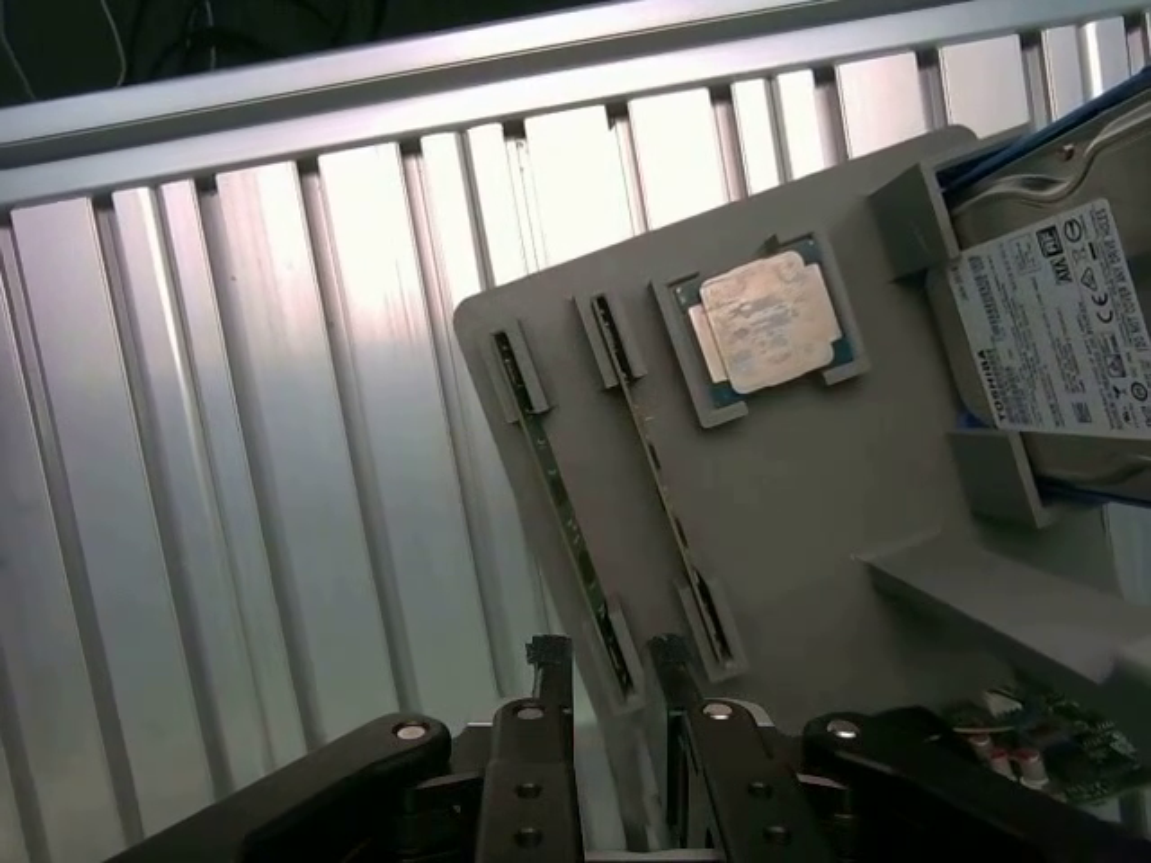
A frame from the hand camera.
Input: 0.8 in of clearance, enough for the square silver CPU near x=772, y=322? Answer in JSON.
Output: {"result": false}
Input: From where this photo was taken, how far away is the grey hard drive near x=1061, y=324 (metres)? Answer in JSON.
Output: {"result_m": 0.195}
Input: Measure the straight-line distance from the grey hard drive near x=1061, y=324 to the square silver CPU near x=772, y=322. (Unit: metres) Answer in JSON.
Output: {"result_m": 0.087}
